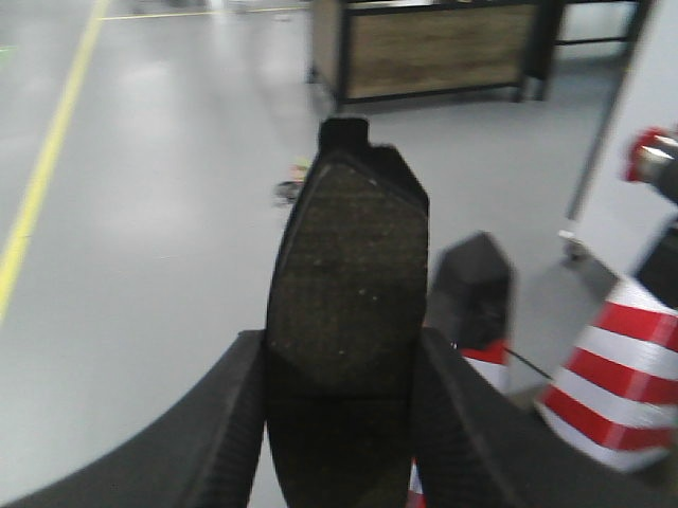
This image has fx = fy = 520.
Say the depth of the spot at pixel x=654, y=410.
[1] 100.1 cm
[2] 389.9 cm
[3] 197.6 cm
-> 1
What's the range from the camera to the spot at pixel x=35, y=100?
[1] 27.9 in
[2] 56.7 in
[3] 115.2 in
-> 3
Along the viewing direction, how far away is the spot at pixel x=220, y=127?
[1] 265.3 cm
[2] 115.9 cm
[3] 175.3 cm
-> 1
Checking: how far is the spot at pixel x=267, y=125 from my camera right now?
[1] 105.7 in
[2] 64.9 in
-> 1
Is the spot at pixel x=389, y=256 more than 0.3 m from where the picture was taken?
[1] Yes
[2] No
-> 2
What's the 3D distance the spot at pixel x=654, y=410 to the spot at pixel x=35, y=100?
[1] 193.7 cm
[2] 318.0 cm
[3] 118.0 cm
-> 2
